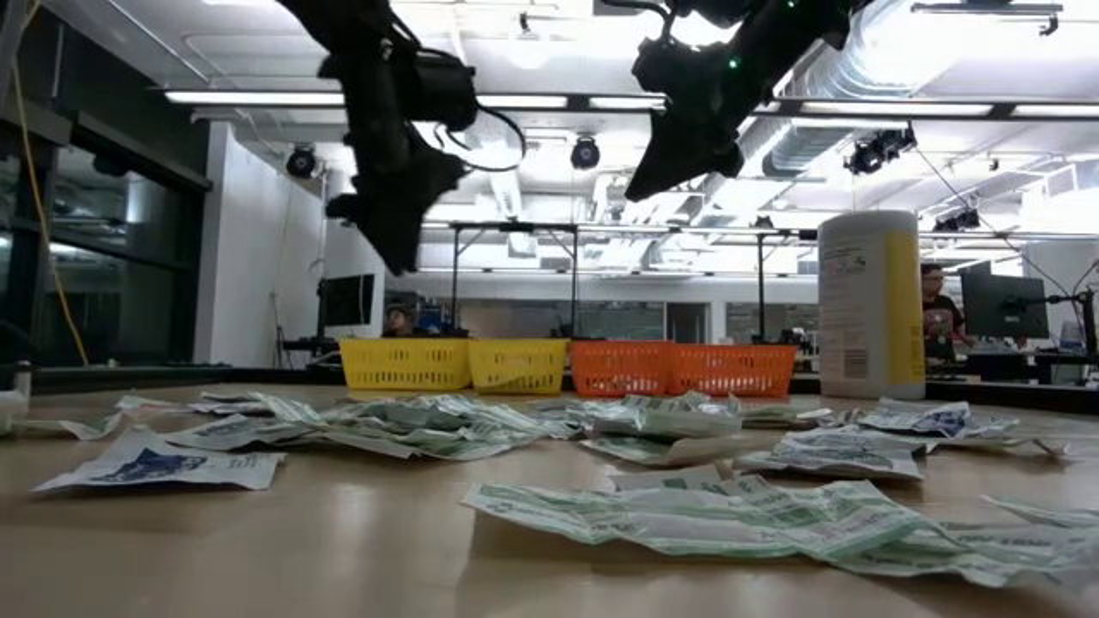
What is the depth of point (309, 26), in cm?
54.7
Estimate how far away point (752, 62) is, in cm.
44.6
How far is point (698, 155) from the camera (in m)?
0.466
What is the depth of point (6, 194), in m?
0.416
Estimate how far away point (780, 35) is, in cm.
44.0
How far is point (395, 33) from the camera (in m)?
0.541
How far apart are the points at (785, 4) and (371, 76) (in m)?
0.367
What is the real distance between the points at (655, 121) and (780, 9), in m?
0.124
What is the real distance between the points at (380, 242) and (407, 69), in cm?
17.8
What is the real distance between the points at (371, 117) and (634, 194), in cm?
26.0
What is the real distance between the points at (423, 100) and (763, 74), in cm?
32.2
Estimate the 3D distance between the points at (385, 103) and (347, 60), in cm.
5.2
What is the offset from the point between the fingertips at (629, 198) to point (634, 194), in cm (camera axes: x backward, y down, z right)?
0.9, -0.1, 0.3
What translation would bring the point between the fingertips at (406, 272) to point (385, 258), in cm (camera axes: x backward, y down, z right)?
0.1, -1.4, -2.1
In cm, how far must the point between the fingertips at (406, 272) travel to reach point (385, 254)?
2.7
